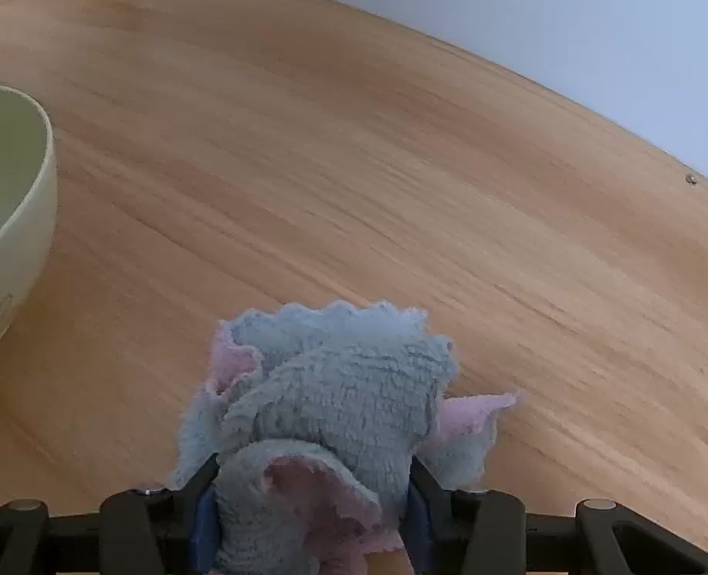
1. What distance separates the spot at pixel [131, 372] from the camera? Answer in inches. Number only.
7.4
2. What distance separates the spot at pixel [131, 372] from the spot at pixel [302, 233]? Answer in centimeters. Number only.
9.2
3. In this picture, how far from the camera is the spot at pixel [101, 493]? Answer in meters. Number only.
0.157
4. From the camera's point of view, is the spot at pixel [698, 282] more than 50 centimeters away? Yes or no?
No
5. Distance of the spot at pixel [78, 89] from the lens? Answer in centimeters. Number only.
29.3
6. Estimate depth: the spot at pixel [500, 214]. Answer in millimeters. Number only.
263
